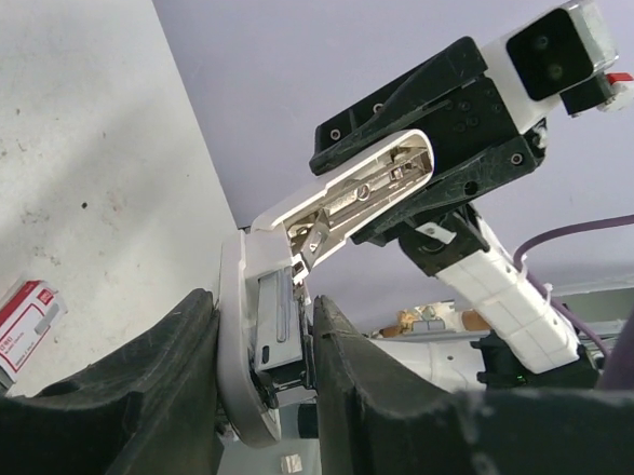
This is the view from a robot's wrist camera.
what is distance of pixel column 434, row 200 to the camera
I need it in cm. 25.8 centimetres from the camera.
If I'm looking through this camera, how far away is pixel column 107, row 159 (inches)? I'd estimate 18.1 inches.
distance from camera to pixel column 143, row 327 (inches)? 18.9 inches.
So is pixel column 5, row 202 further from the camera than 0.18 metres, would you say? yes
